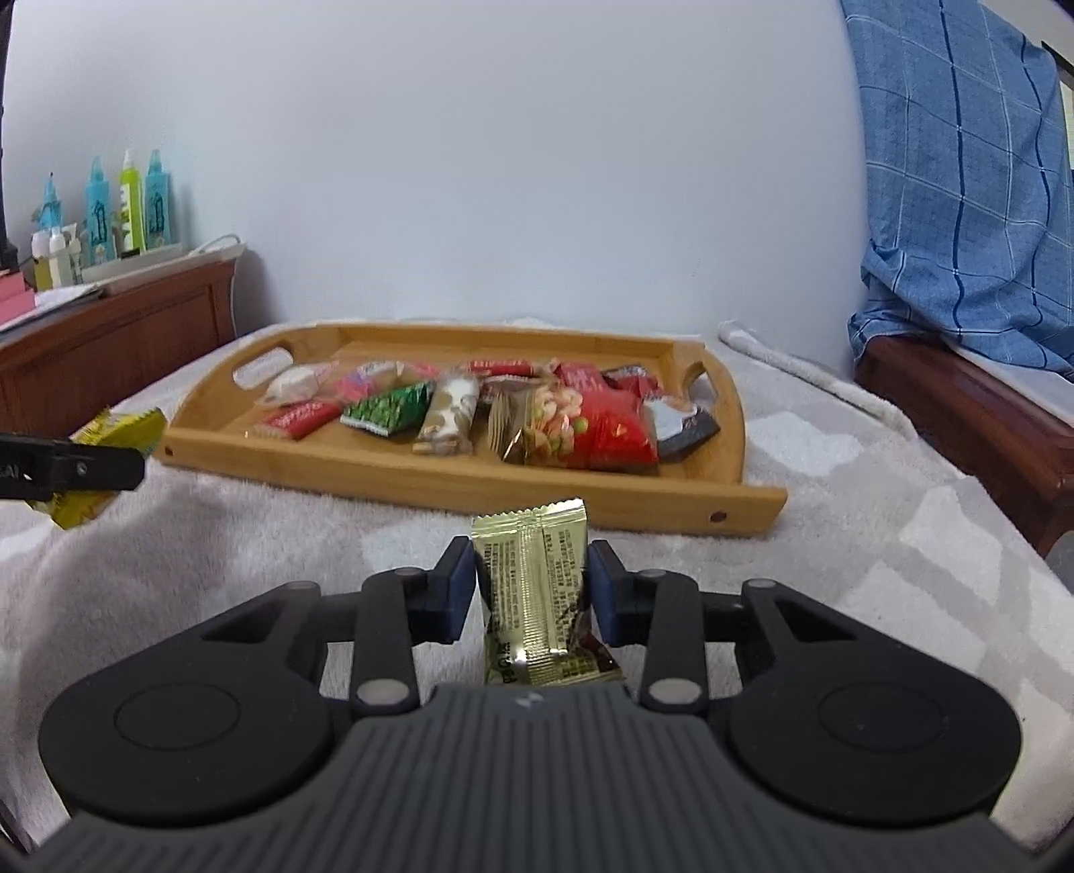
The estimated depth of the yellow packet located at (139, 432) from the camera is 17cm.
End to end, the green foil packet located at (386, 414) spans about 5cm.
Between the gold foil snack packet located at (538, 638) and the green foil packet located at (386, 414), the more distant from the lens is the green foil packet.
